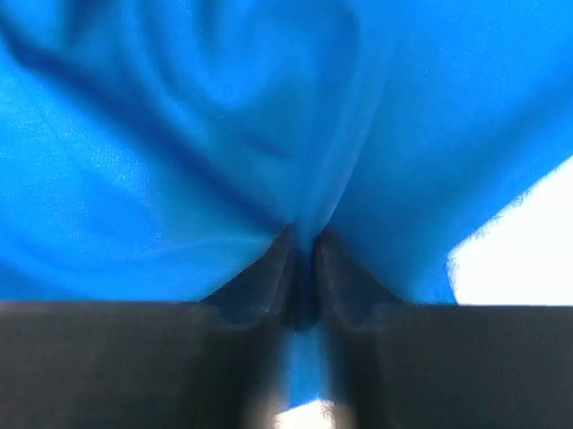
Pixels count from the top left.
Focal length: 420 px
Give me the fingertip distance to the cloth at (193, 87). Give it in cm. Round it. Leave out the unit. Answer: 6
